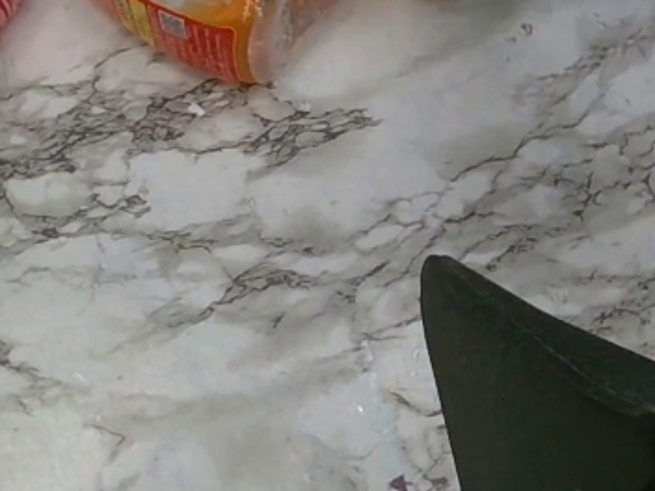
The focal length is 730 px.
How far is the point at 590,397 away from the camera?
0.086m

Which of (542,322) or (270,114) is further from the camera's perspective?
(270,114)

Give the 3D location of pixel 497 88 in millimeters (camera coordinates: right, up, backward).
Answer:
(88, 82, -387)

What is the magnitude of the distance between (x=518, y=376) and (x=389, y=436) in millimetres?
229

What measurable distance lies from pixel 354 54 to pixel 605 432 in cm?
32.1

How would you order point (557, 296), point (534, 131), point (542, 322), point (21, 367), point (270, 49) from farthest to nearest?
point (534, 131) → point (557, 296) → point (270, 49) → point (21, 367) → point (542, 322)

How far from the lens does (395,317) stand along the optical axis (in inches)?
13.45

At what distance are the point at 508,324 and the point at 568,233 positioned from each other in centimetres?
27.4

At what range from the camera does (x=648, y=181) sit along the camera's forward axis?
1.257ft

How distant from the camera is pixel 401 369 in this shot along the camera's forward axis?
335 millimetres

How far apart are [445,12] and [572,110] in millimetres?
84

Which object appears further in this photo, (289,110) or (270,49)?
(289,110)

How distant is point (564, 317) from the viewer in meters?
0.355

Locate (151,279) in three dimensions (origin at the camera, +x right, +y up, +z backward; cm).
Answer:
(-8.0, -1.6, -32.9)

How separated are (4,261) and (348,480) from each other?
0.180 meters

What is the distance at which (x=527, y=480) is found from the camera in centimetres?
10.4

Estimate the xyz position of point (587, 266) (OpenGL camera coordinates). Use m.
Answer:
(0.121, -0.009, -0.364)

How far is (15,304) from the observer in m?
0.316

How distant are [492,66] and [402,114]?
0.058 meters

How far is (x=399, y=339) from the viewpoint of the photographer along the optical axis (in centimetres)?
33.9

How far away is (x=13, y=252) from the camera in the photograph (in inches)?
12.68

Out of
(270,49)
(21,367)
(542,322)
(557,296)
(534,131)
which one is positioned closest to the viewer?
(542,322)

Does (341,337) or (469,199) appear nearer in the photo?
(341,337)
